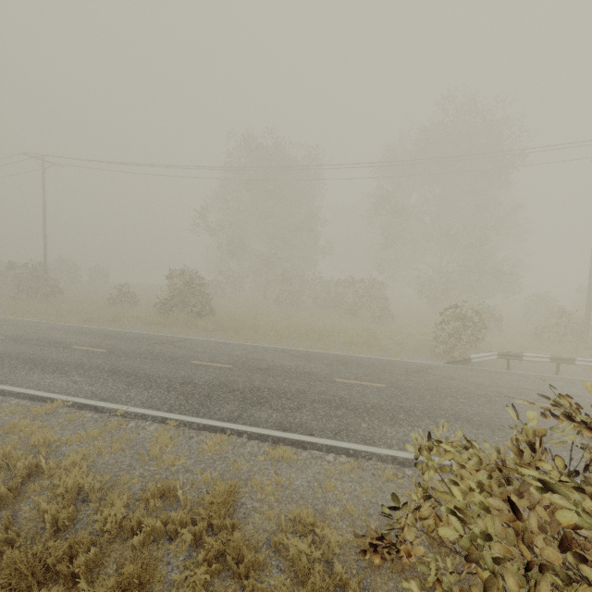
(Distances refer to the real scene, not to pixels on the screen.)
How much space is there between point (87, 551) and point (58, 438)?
3711 millimetres

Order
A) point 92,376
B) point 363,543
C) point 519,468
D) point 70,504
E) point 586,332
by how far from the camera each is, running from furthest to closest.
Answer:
point 586,332, point 92,376, point 70,504, point 363,543, point 519,468

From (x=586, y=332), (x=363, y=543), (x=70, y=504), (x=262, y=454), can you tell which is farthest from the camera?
(x=586, y=332)

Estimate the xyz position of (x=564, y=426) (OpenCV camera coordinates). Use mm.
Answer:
(7511, 3658, 8273)

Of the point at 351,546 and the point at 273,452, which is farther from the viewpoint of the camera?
the point at 273,452

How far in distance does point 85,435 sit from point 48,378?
13.9 feet

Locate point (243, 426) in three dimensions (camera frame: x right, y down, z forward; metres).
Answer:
(-1.38, 3.44, 7.79)

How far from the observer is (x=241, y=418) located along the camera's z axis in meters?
8.14

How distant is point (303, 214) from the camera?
2486 cm

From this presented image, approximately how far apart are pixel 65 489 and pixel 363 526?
5308 mm

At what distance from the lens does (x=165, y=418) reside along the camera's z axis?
26.5ft

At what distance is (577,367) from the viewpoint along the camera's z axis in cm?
1434

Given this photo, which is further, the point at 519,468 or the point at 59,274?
the point at 59,274

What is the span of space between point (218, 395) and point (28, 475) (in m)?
4.52

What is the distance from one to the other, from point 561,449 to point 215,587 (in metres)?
8.33

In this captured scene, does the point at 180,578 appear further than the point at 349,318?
No

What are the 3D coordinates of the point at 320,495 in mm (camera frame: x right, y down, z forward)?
(483, 3930, 5836)

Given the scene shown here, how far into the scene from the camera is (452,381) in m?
11.2

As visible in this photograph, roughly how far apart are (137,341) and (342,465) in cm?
1188

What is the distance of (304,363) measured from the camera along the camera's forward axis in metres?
12.4

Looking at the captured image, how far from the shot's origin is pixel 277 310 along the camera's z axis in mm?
25156

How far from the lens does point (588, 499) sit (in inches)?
71.7

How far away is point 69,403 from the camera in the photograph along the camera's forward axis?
8.67m
